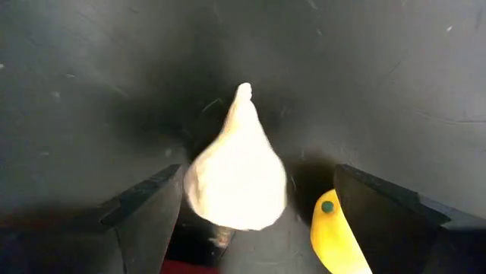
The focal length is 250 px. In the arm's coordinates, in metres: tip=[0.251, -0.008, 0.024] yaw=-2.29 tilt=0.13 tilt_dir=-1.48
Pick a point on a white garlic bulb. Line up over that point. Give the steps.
White garlic bulb: at (237, 171)
Where the gripper would land: (258, 162)
Error right in the picture ~ -0.011 m
Error up in the picture ~ -0.003 m
Picture right, in the arm's axes = (cos(yaw), sin(yaw)) = (cos(-2.29), sin(-2.29)) = (-0.659, -0.752)
Picture up, in the arm's axes = (-sin(yaw), cos(yaw)) = (0.752, -0.659)
Move = error right * picture right + error up * picture up = -0.011 * (-0.659, -0.752) + (-0.003) * (0.752, -0.659) = (0.005, 0.010) m
Target = tip + move = (0.251, -0.008) + (0.005, 0.010) = (0.256, 0.002) m
Distance to move = sqrt(0.005**2 + 0.010**2) = 0.011 m
Lined up before the move (within 0.02 m)? 0.011 < 0.02, so yes
